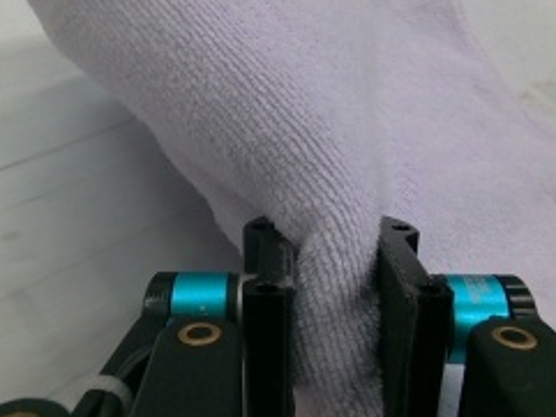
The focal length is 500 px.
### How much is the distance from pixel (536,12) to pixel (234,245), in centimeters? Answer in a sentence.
Pixel (536,12) and pixel (234,245) are 30.7 centimeters apart.

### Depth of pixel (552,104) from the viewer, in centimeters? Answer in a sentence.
The range from the camera to pixel (552,104) is 27.1 centimeters.

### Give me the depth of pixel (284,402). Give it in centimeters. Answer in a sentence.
From the viewpoint of this photo, pixel (284,402) is 7.8 centimeters away.

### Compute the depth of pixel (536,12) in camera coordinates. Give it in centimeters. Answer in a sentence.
In this image, the depth of pixel (536,12) is roughly 33.9 centimeters.

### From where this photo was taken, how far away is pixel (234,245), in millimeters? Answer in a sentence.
The camera sees pixel (234,245) at a depth of 138 millimeters.

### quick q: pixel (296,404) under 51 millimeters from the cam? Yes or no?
No.

